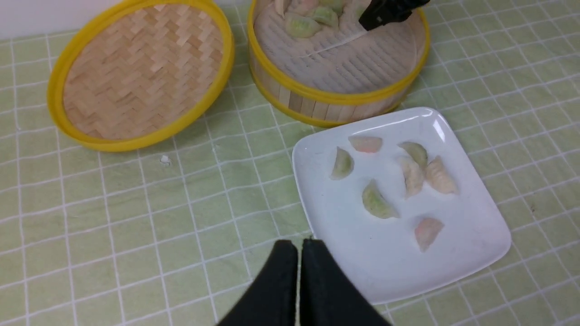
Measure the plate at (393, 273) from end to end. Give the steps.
True size: about 23.8 cm
Opposite edges: (367, 119), (432, 289)
Size in the image = sqrt((432 - 367)^2 + (289 - 119)^2) = 182 px
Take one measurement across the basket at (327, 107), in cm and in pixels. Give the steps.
True size: about 23.3 cm
Opposite edges: (249, 60), (419, 71)
Size in the image = sqrt((419 - 249)^2 + (71 - 60)^2) = 170 px
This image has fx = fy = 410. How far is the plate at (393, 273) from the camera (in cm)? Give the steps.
Distance from the camera = focal length * true size / size in the image = 410 * 23.8 / 182 = 53.6 cm
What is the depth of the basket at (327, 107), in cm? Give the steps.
Distance from the camera = focal length * true size / size in the image = 410 * 23.3 / 170 = 56.2 cm
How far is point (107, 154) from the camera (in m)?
0.538
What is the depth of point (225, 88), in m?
0.599
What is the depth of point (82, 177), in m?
0.521
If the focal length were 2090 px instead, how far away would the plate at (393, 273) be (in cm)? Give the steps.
Distance from the camera = focal length * true size / size in the image = 2090 * 23.8 / 182 = 273.3 cm
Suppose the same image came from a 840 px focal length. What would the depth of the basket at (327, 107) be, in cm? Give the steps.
Distance from the camera = focal length * true size / size in the image = 840 * 23.3 / 170 = 115.1 cm
